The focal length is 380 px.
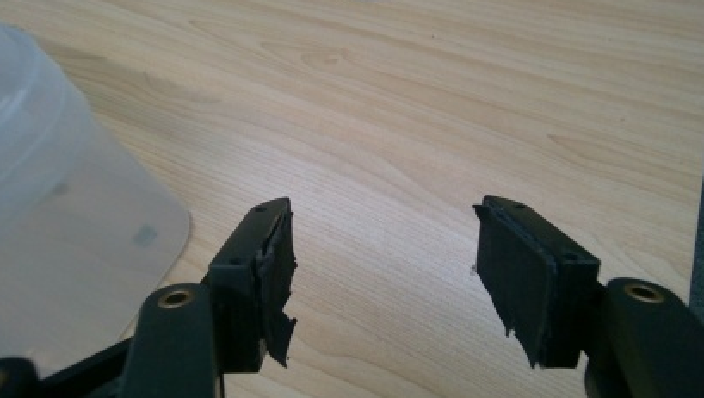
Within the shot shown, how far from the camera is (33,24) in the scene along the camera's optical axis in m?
0.34

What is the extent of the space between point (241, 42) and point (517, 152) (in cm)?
22.1

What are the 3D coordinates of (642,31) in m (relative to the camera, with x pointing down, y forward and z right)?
(-0.115, 0.254, 0.201)

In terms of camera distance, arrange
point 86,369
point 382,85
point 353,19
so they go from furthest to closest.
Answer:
1. point 353,19
2. point 382,85
3. point 86,369

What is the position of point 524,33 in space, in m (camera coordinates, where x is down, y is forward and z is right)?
(-0.119, 0.265, 0.124)

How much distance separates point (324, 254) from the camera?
20.2 centimetres

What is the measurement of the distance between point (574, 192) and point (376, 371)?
0.14 meters

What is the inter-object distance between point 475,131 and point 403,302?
0.11 metres

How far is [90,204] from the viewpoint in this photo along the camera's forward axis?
0.500 ft

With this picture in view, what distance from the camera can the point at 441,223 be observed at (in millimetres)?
203

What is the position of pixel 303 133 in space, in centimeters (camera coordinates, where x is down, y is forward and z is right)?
(-4.2, 24.3, -3.1)

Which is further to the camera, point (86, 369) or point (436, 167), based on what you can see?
point (436, 167)

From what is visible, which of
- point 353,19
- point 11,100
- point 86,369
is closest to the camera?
point 86,369

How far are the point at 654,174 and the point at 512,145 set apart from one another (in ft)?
0.25

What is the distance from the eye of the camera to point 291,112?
0.25 metres

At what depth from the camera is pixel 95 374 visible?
0.06 m

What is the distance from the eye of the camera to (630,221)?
191mm

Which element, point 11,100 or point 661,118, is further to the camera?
point 661,118

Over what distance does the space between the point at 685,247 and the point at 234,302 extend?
0.22 meters

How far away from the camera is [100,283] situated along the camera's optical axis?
0.563ft

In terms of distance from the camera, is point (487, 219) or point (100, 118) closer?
point (487, 219)

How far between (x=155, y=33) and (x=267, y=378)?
0.29 meters

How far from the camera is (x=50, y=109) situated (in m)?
0.13
